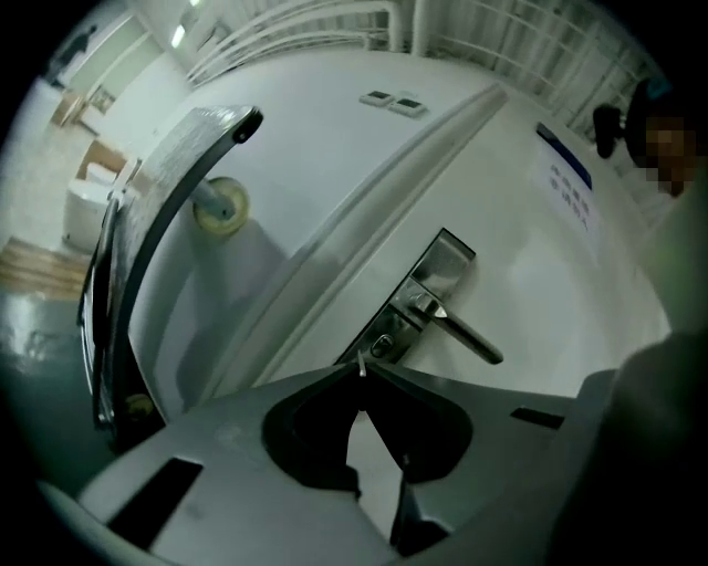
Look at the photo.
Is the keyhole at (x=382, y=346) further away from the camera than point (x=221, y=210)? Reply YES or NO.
NO
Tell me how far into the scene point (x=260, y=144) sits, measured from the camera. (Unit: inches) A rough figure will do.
approximately 15 in
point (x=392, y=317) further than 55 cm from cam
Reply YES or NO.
NO
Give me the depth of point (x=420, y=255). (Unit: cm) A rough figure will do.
approximately 24 cm
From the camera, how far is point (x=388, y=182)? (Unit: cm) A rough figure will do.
approximately 28 cm
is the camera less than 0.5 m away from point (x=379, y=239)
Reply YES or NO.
YES
